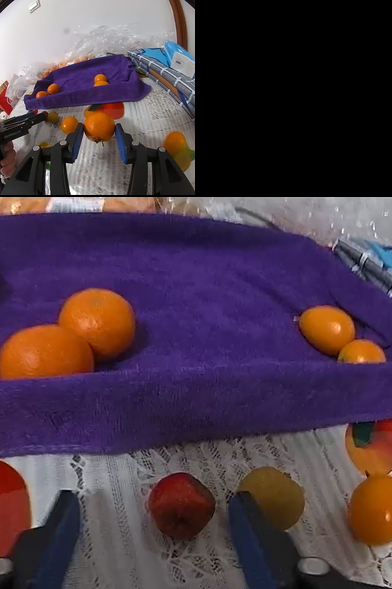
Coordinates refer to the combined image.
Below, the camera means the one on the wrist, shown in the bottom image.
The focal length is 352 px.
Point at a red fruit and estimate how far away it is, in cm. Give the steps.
Position in the image: (182, 509)
Opposite edges: (155, 483), (203, 527)
Apparent size = √((203 - 155)² + (527 - 483)²) = 65 px
Physical size ≈ 2.4 cm
Depth = focal length · physical size / apparent size = 352 · 2.4 / 65 = 13.0 cm
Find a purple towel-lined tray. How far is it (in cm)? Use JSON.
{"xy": [160, 408], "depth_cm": 14.2}
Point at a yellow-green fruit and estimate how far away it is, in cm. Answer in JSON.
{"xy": [278, 492], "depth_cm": 12.6}
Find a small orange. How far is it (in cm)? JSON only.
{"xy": [380, 509], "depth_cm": 12.4}
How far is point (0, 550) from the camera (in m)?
0.115
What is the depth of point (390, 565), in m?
0.128
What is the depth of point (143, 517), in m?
0.135
